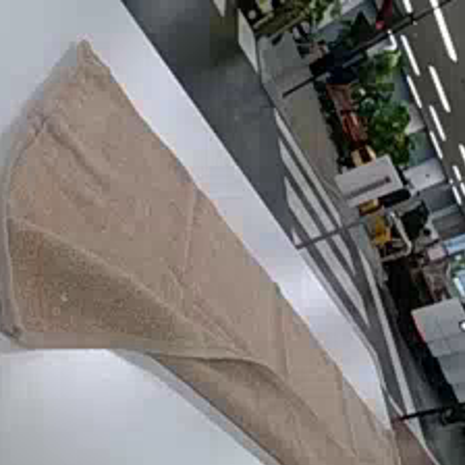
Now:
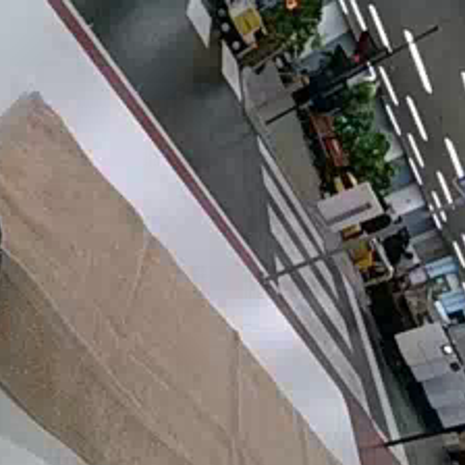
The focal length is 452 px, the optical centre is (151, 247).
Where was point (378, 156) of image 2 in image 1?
[398, 129]
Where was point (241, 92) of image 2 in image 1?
[258, 63]
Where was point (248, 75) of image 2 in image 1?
[264, 46]
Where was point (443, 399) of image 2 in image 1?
[459, 375]
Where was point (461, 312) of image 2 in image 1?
out of view
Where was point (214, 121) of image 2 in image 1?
[231, 93]
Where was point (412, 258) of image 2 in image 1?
[430, 234]
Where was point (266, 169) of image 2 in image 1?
[283, 142]
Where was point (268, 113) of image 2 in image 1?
[285, 85]
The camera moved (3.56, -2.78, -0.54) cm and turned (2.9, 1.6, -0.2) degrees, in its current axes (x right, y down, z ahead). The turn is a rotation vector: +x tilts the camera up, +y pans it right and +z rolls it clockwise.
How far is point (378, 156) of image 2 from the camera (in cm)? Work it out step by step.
Match in image 1: (398, 129)
Lens distortion: small
With the camera's turn undone = (398, 129) rotated by (-2.9, -1.6, 0.2) degrees = (379, 155)
Disparity in x = 379 − 378 = 1 px, too small to triangulate
Depth by eye ≈ 881.7 cm
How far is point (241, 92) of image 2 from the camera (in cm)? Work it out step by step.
Match in image 1: (258, 63)
Lens distortion: small
With the camera's turn undone = (258, 63) rotated by (-2.9, -1.6, 0.2) degrees = (243, 91)
Disparity in x = 243 − 241 = 2 px, too small to triangulate
Depth by eye ≈ 699.8 cm
